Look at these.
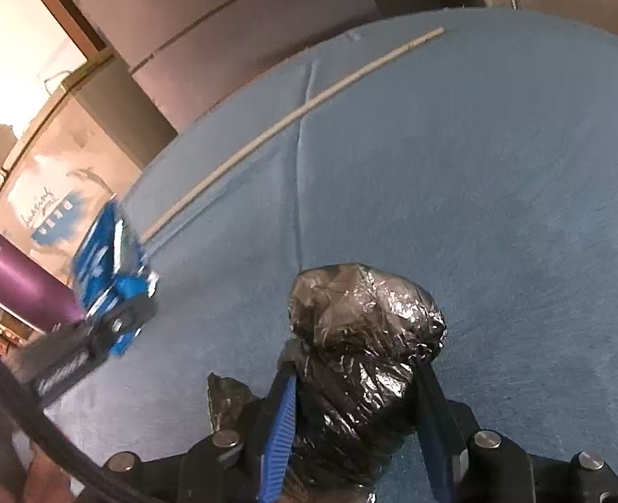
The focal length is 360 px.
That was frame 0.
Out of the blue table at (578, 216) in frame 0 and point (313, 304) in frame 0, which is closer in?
point (313, 304) in frame 0
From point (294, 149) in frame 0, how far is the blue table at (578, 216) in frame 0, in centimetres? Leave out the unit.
28.0
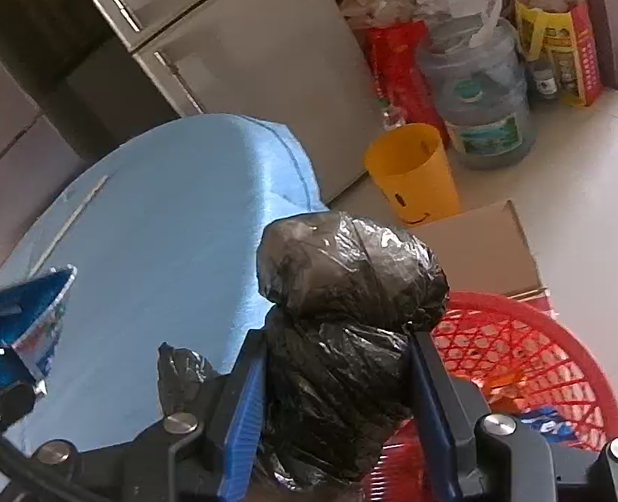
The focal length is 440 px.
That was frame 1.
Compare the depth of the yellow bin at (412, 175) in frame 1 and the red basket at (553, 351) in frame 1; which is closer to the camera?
red basket
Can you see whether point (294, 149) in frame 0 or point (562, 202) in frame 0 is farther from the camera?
point (294, 149) in frame 0
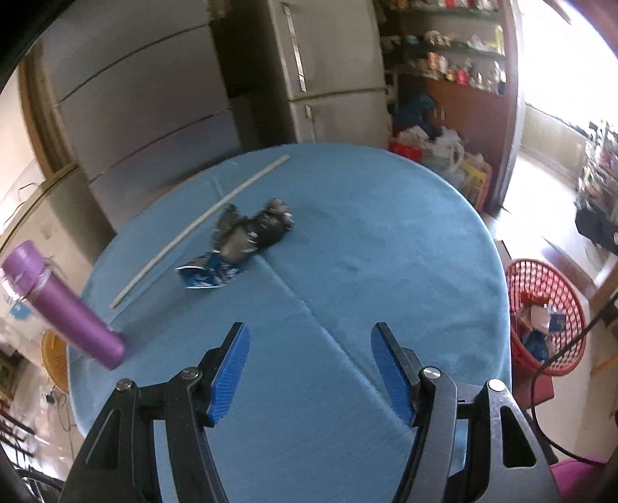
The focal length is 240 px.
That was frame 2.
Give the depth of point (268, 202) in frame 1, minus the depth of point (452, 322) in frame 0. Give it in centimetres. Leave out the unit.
23.0
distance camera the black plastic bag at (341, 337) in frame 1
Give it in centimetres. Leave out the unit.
10.9
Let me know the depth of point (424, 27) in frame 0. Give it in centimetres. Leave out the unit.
44.8
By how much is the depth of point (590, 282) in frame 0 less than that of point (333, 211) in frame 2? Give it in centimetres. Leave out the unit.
25.0
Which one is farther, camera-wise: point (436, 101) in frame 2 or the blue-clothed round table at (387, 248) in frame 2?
point (436, 101) in frame 2
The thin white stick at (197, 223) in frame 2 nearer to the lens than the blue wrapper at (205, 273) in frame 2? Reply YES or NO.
NO
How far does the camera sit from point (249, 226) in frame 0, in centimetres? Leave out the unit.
32.3
